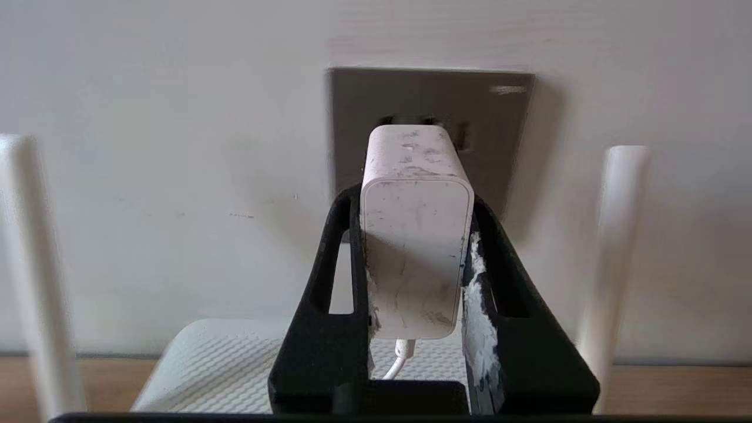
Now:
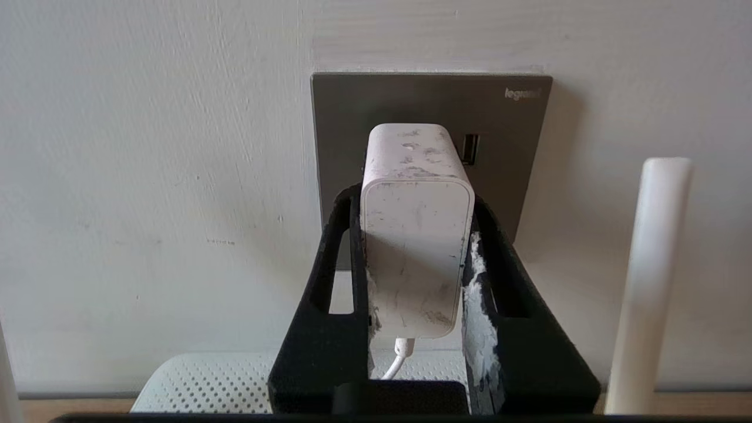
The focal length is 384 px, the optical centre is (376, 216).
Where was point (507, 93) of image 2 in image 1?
[496, 88]
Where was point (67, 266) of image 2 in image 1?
[104, 236]
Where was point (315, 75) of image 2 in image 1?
[332, 70]
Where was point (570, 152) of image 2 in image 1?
[551, 141]
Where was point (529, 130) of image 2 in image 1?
[515, 121]
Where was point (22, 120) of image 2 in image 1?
[74, 105]
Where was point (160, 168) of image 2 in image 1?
[191, 149]
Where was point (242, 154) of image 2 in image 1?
[264, 137]
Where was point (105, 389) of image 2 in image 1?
[131, 351]
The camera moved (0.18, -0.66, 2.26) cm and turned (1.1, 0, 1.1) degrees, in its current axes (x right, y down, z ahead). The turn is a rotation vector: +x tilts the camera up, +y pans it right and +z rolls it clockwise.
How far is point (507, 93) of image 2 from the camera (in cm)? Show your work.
Match in image 1: (496, 88)
Lens distortion: small
Corrected for the turn = (496, 88) rotated by (-1.1, 0, -1.1) degrees = (493, 94)
Disparity in x = 493 - 507 = -14 px
Pixels from centre = 493 - 376 = 117 px
Depth = (focal length · move right - pixels from centre · move ahead) / disparity = (384 · 0.18 - 117 · 2.26) / (-14) = (69.12 - 264.42) / (-14) = -195.3 / (-14) = 14.0 cm
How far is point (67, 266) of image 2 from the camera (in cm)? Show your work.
Match in image 1: (104, 236)
Lens distortion: small
Corrected for the turn = (104, 236) rotated by (-1.1, 0, -1.1) degrees = (104, 249)
Disparity in x = 104 - 67 = 37 px
Pixels from centre = 104 - 376 = -272 px
Depth = (focal length · move right - pixels from centre · move ahead) / disparity = (384 · 0.18 - (-272) · 2.26) / 37 = (69.12 - (-614.72)) / 37 = 683.84 / 37 = 18.5 cm
